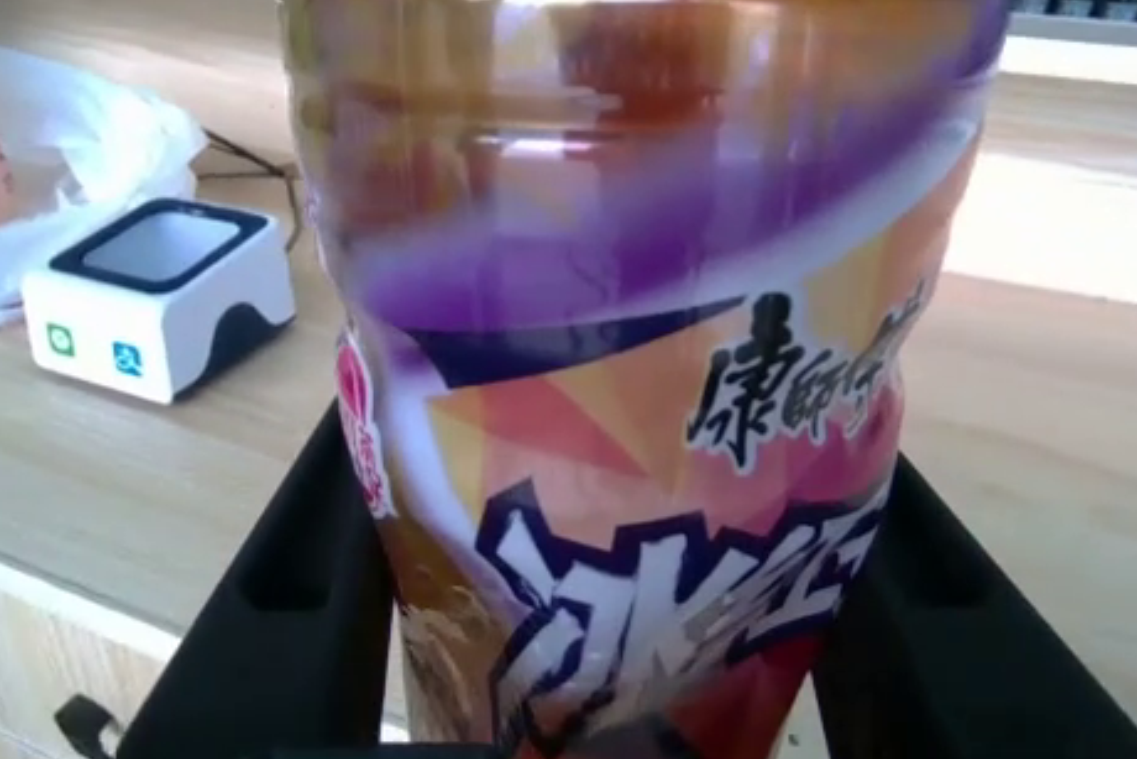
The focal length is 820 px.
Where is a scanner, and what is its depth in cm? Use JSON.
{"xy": [156, 297], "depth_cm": 39.0}
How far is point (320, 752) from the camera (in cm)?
6.2
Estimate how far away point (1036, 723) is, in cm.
6.7
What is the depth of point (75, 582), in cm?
32.4
